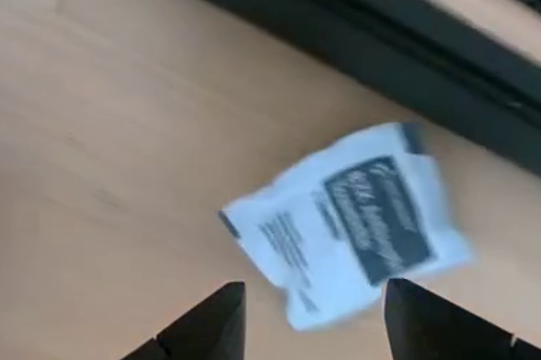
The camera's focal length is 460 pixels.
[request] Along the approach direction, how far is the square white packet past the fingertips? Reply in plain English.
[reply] For the fingertips to be even with the square white packet, the arm must advance 1.9 cm.
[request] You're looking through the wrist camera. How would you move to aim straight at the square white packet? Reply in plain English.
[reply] To face the square white packet head-on, the hand should translate 0.9 cm to the right and 1.0 cm up.
